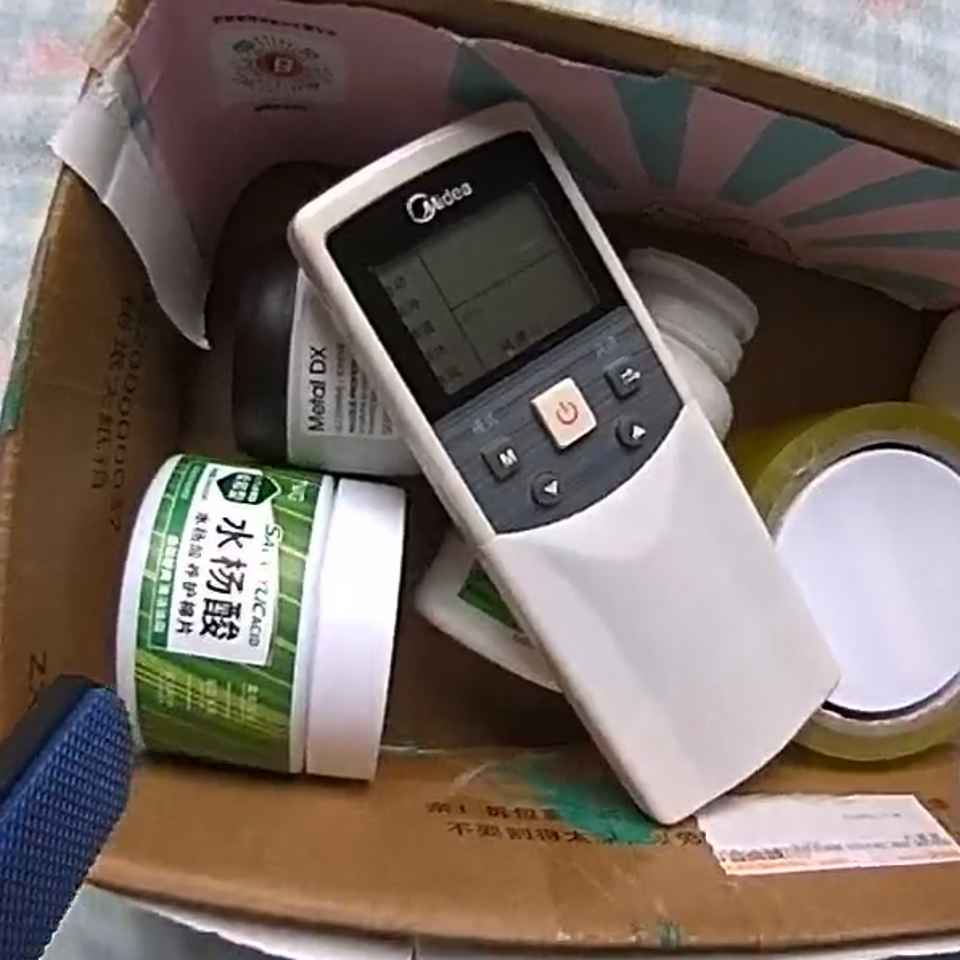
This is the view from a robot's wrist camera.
Let me know the depth of the black bottle. Give it in centimeters. Roughly is fine. If something is missing from the image, reply "missing".
21
Point to the green-labelled jar. If something is missing from the image, reply "missing".
column 246, row 624
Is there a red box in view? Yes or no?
no
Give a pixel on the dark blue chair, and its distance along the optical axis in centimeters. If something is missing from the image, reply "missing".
missing
